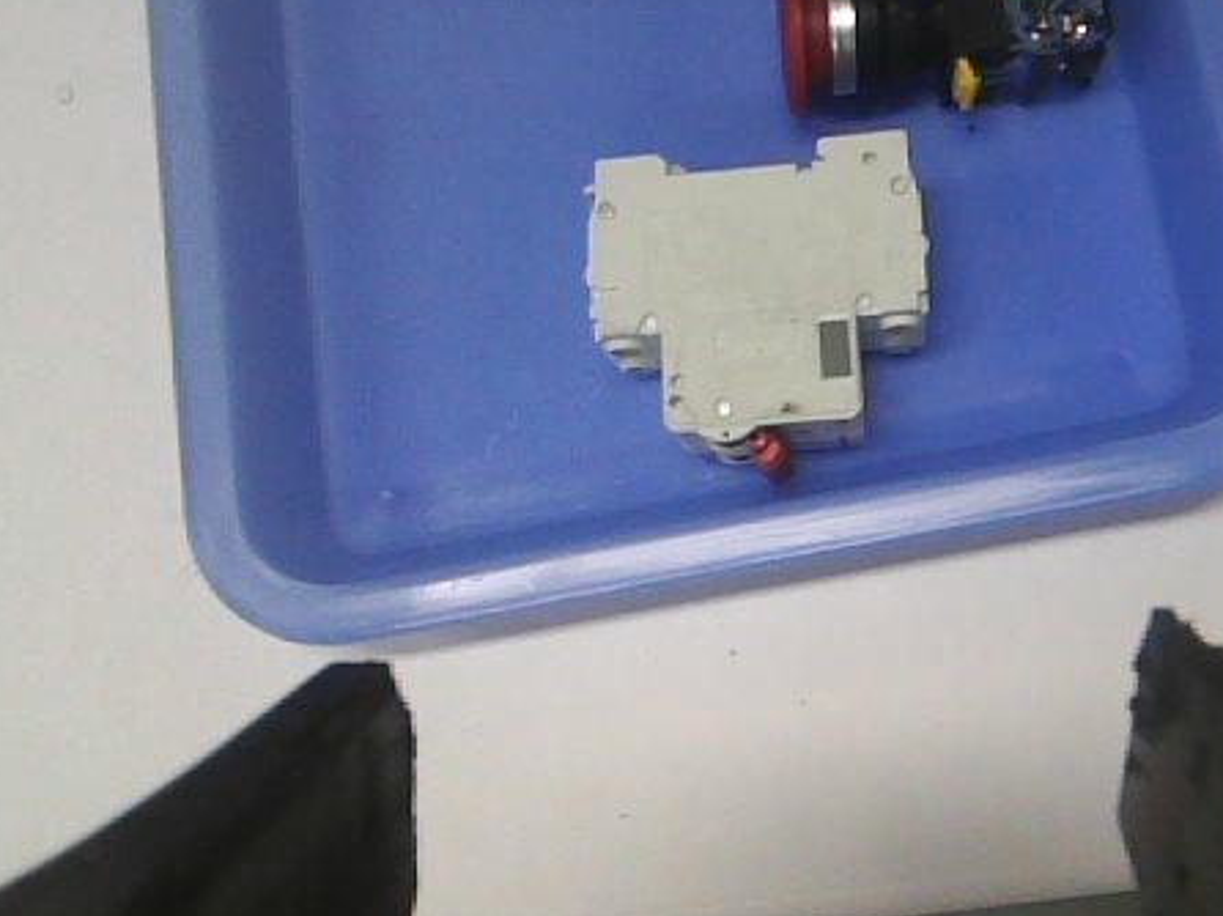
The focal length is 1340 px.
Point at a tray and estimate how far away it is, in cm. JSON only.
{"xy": [388, 163], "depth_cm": 35.7}
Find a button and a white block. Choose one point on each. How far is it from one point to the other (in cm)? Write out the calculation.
Button: at (947, 17), depth ≈ 31.9 cm
White block: at (755, 281), depth ≈ 30.4 cm
Offset across the image ≈ 7.8 cm
Depth offset = 31.9 - 30.4 = 1.5 cm
Distance = √(offset across the image² + depth offset²) = √(7.8² + 1.5²) = 7.9 cm
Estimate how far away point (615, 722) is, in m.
0.326
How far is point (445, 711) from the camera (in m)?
0.330
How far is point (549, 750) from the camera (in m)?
0.326
